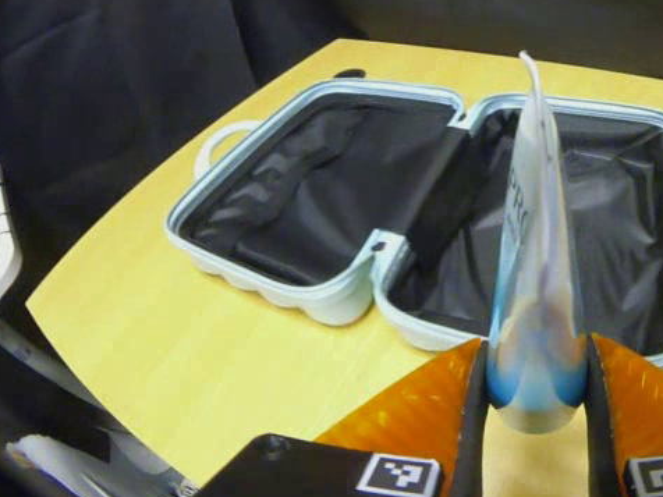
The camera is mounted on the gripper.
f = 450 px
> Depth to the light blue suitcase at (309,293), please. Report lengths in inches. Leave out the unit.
12.3
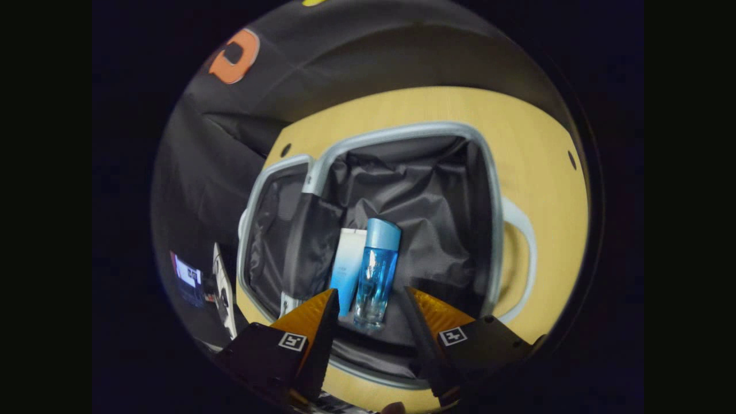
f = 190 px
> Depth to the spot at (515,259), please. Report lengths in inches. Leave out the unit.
7.5
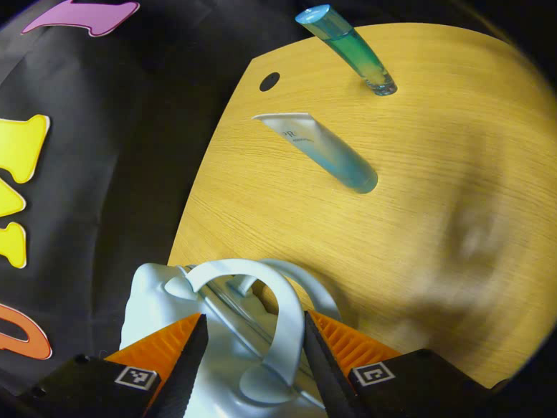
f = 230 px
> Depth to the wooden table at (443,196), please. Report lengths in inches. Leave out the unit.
6.7
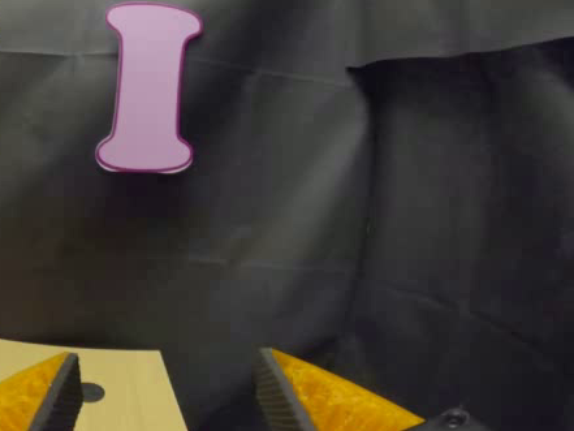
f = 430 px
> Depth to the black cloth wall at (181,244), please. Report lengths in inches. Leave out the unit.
28.0
